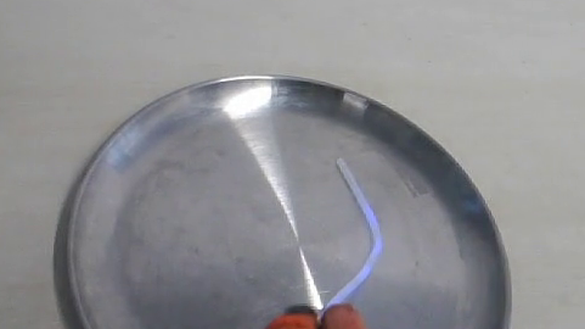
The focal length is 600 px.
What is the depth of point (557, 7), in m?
0.621
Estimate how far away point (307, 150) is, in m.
0.416
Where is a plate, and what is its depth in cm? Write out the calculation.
Position in the image: (215, 218)
Endpoints: (56, 260), (501, 247)
Size in the image = √((501 − 56)² + (260 − 247)²) = 445 px
True size ≈ 26.8 cm
Distance = focal length × true size / size in the image = 600 × 26.8 / 445 = 36.1 cm
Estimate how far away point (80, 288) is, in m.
0.314
